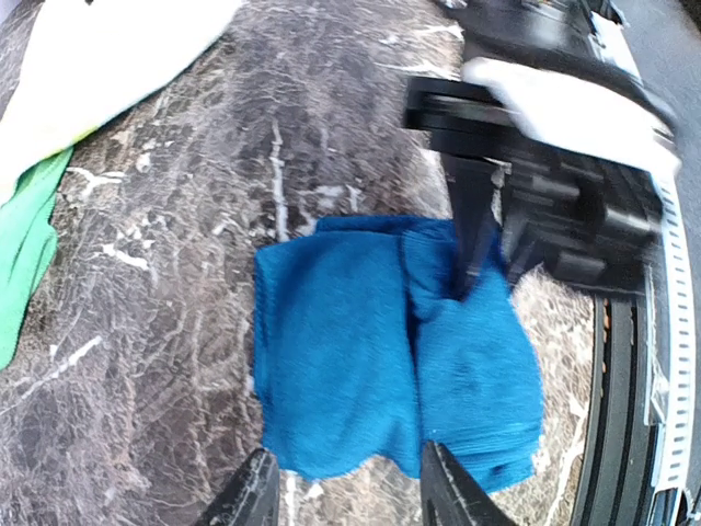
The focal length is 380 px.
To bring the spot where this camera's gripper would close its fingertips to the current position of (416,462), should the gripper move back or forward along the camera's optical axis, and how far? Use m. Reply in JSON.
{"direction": "forward", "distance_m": 0.072}

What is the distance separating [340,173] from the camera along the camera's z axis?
0.238 m

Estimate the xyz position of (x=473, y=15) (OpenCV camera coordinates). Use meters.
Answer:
(0.051, -0.096, 0.118)

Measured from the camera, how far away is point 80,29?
0.676 ft

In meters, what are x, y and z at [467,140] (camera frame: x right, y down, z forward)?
(0.045, -0.044, 0.125)

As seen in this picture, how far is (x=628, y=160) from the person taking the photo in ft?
0.204

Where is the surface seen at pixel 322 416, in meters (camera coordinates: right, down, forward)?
(-0.009, 0.074, 0.173)

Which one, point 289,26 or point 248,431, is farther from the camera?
point 289,26

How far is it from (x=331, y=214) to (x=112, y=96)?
0.177 meters

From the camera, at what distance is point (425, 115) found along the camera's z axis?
0.415 feet

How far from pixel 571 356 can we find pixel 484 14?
0.207 meters

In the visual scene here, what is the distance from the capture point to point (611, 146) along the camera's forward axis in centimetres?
6.3

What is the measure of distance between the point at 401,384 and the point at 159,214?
0.589ft

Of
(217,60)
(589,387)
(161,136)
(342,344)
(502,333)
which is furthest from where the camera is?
(217,60)

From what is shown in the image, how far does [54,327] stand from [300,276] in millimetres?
172

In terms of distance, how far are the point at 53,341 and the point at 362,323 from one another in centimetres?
20.2

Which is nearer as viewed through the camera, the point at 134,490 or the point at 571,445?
the point at 134,490

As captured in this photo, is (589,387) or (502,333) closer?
(502,333)

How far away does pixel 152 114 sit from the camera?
0.808ft

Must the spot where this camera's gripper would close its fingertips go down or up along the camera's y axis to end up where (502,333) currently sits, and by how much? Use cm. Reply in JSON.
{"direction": "up", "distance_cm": 2.3}

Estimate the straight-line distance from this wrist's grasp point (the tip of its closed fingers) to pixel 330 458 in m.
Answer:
0.088

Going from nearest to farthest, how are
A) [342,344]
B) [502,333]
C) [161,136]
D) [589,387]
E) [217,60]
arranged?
[502,333], [342,344], [589,387], [161,136], [217,60]

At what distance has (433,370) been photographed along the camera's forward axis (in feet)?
0.544

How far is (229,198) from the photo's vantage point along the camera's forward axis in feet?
0.751

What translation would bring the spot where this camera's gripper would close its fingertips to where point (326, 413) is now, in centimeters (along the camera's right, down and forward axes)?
(-1.0, 1.8, 8.1)

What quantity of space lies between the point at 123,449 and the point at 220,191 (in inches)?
6.83

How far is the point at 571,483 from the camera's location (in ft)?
0.609
